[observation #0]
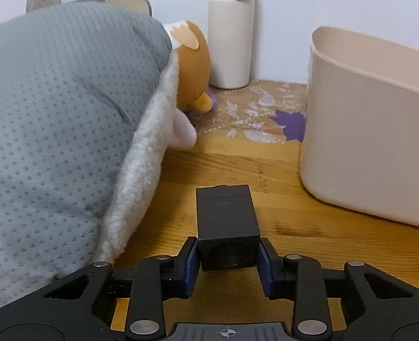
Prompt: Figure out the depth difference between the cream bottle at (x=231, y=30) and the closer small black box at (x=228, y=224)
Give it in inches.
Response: 8.4 in

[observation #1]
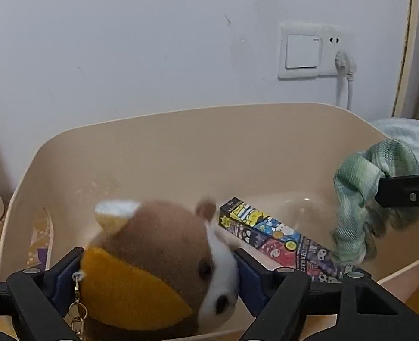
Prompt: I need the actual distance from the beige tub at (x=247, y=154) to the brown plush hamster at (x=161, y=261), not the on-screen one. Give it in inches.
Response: 9.1 in

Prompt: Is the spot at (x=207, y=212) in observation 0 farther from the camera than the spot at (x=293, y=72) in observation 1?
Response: no

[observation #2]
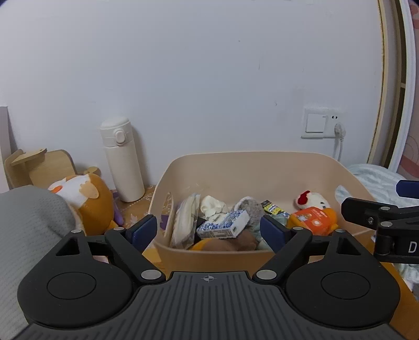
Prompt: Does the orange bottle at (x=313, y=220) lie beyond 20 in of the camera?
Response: no

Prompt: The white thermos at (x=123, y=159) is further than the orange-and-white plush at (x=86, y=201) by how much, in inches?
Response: 3.5 in

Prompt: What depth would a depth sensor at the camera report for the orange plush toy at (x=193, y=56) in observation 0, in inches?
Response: 11.5 in

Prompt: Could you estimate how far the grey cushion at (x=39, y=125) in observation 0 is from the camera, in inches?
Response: 4.9 in

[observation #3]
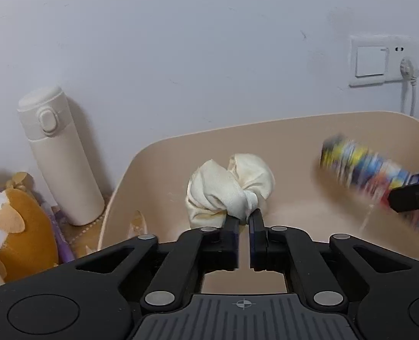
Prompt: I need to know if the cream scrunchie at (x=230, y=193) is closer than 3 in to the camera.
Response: no

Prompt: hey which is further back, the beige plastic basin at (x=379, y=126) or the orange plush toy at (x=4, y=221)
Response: the beige plastic basin

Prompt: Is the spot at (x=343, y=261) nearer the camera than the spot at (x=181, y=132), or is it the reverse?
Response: the spot at (x=343, y=261)

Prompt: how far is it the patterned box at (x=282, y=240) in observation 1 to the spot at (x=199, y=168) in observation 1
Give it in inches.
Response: 4.1 in

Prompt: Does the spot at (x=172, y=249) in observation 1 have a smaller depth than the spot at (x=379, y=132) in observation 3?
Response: yes

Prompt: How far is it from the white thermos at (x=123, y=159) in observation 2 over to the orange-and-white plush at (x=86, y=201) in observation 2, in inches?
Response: 4.7 in

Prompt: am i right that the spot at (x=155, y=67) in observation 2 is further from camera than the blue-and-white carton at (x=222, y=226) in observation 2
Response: yes

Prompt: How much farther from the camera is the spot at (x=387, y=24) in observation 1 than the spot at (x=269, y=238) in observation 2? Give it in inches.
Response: 16.6 in

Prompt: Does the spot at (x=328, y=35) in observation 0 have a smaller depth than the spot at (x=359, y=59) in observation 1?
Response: yes

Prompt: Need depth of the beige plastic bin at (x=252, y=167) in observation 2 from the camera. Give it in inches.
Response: 13.6 in

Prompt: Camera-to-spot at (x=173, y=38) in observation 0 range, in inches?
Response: 11.1 in

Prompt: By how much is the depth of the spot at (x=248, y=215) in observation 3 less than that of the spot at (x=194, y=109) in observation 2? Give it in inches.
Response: 10.7 in

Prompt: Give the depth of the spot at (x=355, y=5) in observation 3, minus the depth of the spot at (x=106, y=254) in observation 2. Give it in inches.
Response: 10.4 in

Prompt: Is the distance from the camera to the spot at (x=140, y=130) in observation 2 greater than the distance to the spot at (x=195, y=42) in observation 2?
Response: yes

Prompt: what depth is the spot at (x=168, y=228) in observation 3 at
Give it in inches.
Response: 12.0 in

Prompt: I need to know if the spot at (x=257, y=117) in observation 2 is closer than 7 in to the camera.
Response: no

